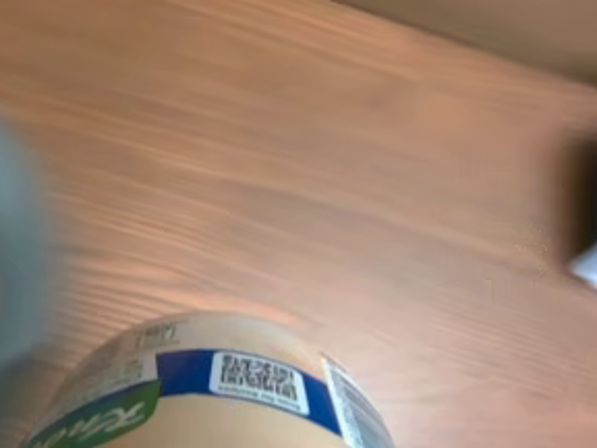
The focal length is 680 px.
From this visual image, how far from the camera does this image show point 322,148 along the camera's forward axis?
0.524m

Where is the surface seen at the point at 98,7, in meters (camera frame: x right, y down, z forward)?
(-0.156, -0.169, 0.513)

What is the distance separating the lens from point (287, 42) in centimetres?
54.4

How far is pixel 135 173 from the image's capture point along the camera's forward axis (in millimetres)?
479

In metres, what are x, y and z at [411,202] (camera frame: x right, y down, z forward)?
(0.080, -0.015, 0.528)

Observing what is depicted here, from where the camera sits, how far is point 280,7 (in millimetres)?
553

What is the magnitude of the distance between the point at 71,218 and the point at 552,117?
0.384 metres

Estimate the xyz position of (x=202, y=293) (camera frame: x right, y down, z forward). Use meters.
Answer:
(-0.068, 0.048, 0.466)

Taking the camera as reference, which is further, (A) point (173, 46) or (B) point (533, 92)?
(B) point (533, 92)

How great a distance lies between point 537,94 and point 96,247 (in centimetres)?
37.1

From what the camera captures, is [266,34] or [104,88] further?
[266,34]

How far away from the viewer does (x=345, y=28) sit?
1.840ft

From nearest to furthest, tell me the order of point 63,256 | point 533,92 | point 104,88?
1. point 63,256
2. point 104,88
3. point 533,92

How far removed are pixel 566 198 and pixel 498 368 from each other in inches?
5.80

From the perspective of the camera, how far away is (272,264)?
486 millimetres

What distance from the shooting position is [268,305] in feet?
1.559

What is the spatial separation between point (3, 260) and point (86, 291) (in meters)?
0.062

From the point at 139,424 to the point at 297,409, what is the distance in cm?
2.0

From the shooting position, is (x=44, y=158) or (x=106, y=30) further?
(x=106, y=30)

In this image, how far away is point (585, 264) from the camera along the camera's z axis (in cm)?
52.4

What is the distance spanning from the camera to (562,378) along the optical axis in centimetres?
51.6

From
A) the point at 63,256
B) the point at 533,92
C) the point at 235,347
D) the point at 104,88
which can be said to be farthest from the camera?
the point at 533,92

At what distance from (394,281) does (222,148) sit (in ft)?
0.518
